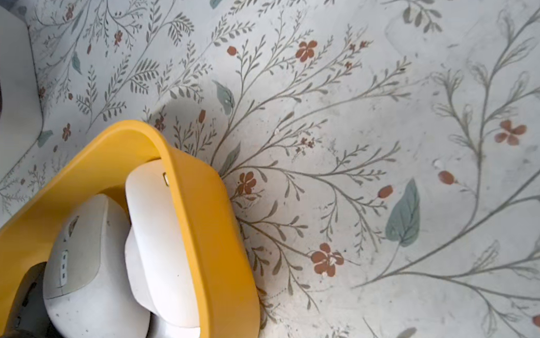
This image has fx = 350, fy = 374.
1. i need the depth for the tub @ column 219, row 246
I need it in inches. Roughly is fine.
8in
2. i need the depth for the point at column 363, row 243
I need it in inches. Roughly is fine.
8in
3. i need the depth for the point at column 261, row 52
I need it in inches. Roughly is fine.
10in
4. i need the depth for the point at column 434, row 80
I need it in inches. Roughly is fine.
8in
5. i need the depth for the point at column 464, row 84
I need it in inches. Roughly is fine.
7in
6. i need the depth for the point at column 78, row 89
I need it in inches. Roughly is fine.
15in
